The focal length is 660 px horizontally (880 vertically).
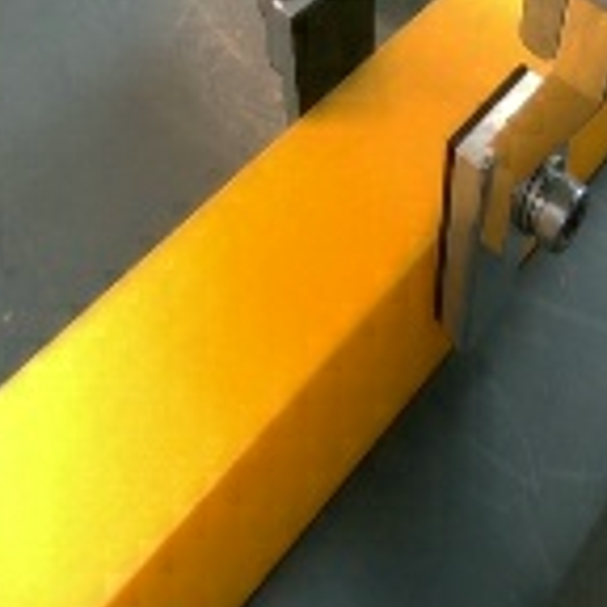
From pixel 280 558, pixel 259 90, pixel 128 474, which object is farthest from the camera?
pixel 259 90

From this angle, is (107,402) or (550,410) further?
(550,410)

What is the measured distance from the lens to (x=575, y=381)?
15.0 cm

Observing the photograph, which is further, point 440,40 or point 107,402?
point 440,40

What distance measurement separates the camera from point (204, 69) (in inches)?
8.05

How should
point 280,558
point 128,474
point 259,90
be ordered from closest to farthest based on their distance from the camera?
point 128,474 → point 280,558 → point 259,90

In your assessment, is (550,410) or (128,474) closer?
(128,474)

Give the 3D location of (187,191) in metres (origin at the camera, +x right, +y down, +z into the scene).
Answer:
(-0.031, -0.022, 0.183)

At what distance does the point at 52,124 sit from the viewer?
0.645 feet

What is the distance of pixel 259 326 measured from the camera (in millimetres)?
115

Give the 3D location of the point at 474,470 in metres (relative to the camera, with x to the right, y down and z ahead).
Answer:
(0.038, 0.028, 0.142)

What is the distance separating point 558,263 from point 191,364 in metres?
0.101

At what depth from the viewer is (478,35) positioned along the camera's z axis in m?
0.148

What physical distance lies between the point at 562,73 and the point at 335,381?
0.055 meters

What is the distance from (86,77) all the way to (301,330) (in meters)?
0.124

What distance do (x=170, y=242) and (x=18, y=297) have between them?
0.064 meters

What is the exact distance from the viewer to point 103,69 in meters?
0.206

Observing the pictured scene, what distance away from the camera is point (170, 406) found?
109 millimetres

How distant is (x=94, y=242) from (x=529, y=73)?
0.114 metres

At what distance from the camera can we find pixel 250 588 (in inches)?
5.01

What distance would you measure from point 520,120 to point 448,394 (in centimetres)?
5.7

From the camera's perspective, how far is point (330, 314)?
4.51 inches

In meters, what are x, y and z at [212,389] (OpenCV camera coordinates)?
(-0.015, 0.011, 0.110)
